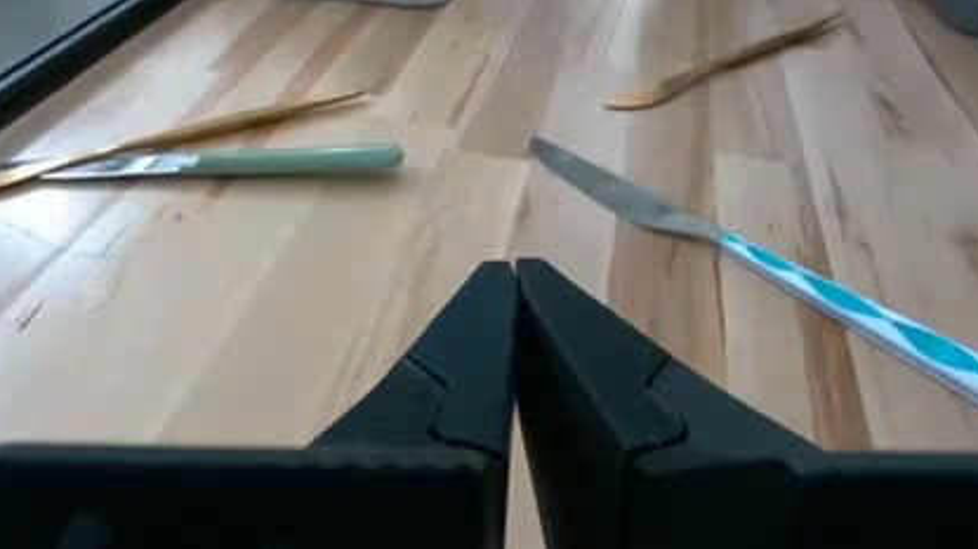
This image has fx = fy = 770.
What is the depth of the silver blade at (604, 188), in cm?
37.7
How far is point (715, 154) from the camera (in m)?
0.383
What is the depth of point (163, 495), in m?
0.034
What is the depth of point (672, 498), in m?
0.052
